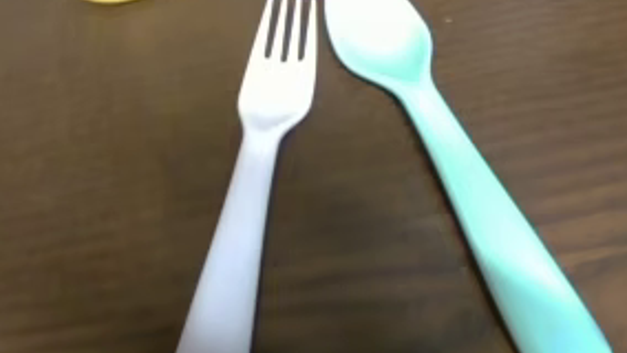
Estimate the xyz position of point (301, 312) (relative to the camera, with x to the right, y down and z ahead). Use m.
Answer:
(-0.004, 0.040, 0.215)

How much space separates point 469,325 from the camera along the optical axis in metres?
0.210

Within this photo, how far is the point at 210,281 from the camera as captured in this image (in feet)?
0.712

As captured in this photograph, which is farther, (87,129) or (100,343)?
(87,129)

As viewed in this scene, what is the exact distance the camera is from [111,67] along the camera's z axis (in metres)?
0.263

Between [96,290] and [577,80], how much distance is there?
6.76 inches

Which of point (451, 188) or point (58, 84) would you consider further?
point (58, 84)

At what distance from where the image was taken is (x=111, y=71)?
0.863 ft

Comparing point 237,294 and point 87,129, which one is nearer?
point 237,294

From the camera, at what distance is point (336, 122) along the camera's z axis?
0.245 metres

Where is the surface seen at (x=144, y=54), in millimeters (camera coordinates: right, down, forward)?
(-64, -46, 266)

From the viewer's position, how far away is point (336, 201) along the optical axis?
0.757 feet

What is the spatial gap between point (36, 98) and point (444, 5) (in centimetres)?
15.6

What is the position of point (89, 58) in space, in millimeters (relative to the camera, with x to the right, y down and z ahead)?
(-86, -45, 267)

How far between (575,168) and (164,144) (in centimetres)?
13.4

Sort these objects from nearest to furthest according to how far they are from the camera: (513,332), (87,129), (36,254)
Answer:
(513,332) < (36,254) < (87,129)

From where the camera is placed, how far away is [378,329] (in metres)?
0.211

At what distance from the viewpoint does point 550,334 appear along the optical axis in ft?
0.647

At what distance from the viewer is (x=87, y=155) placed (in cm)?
24.6

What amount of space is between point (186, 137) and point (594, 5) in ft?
0.503

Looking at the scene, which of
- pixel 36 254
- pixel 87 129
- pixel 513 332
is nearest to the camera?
pixel 513 332

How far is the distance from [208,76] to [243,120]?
2.6 centimetres

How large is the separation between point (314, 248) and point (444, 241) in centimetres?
3.9
